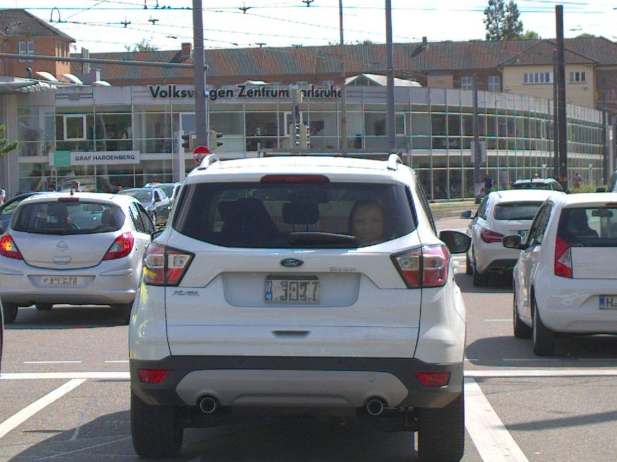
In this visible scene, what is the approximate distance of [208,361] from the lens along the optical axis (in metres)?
10.5

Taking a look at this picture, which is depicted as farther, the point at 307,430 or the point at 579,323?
the point at 579,323

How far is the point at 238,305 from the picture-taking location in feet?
34.7

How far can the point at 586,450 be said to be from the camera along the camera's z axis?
40.7 ft

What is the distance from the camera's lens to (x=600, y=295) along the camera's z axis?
60.1 feet

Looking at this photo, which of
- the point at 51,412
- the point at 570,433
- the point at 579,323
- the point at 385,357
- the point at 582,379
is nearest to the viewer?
the point at 385,357

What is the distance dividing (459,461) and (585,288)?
24.7ft

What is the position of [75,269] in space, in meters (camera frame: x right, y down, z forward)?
(-2.57, 0.42, 22.99)

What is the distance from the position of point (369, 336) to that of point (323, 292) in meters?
0.32

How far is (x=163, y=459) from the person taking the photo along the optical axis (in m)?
11.2

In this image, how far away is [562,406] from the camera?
15040 mm

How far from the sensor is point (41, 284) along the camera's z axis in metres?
23.0

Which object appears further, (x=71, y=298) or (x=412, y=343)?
(x=71, y=298)

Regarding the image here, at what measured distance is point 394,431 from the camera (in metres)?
11.2

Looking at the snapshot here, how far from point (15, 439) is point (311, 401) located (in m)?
2.84

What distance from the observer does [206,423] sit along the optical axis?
11323mm

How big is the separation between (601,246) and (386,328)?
26.6 ft

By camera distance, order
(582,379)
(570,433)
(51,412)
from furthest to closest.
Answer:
(582,379) → (51,412) → (570,433)

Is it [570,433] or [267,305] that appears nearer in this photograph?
[267,305]

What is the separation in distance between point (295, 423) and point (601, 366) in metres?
7.92

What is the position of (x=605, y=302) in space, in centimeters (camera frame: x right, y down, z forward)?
(256, 61, 1831)

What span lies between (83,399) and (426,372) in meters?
5.16

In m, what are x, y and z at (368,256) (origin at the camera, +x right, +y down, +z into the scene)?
(0.30, 0.13, 10.51)
